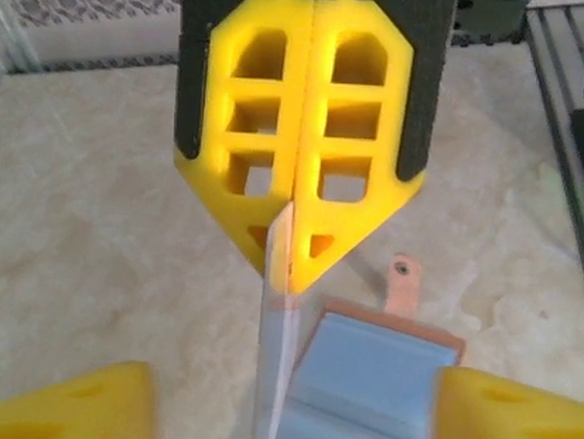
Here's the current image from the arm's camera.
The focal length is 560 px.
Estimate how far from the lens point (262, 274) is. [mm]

120

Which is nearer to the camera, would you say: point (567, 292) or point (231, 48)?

point (231, 48)

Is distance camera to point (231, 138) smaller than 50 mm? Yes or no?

No

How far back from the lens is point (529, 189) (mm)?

475

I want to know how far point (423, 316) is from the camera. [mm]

410

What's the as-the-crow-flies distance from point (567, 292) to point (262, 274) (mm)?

351

